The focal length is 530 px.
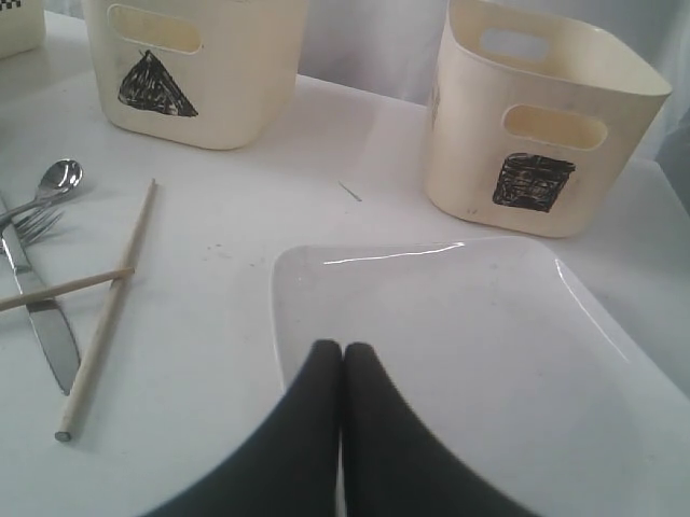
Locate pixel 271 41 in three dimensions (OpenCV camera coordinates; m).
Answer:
(-0.063, -0.169, 0.463)

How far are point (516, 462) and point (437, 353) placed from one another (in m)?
0.08

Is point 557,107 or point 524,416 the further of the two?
point 557,107

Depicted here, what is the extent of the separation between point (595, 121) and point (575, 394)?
0.21 meters

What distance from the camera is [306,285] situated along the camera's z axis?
37.8 cm

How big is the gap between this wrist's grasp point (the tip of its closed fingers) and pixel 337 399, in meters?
0.03

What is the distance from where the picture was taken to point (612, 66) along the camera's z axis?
52.2 centimetres

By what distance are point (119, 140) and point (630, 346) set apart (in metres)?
0.46

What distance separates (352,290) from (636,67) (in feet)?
1.08

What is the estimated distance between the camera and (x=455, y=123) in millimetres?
439

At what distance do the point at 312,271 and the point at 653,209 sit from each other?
40.0 cm

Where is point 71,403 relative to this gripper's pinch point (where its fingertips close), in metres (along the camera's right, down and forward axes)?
(-0.137, 0.053, 0.151)

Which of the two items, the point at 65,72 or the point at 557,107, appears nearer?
the point at 557,107

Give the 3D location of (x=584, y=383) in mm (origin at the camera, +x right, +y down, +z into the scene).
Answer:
(157, 96, 348)

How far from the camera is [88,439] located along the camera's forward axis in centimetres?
26.2

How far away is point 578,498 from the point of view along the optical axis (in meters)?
0.28

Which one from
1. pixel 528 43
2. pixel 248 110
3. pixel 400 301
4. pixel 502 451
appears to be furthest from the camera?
pixel 528 43

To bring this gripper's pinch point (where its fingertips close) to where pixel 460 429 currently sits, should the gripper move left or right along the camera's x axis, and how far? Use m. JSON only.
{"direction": "right", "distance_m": 0.067}

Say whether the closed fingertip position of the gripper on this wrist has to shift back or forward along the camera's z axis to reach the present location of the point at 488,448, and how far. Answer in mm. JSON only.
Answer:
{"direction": "forward", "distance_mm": 177}

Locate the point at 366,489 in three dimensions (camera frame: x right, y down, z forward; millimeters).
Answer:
(3, 31, 66)

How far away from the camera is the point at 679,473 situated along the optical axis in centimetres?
30.5

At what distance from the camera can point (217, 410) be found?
0.29 meters

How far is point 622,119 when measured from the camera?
1.295ft

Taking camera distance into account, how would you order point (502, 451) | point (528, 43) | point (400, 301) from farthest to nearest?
1. point (528, 43)
2. point (400, 301)
3. point (502, 451)

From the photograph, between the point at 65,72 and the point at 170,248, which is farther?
the point at 65,72

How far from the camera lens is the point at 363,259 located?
1.352ft

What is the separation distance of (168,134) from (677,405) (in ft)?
1.47
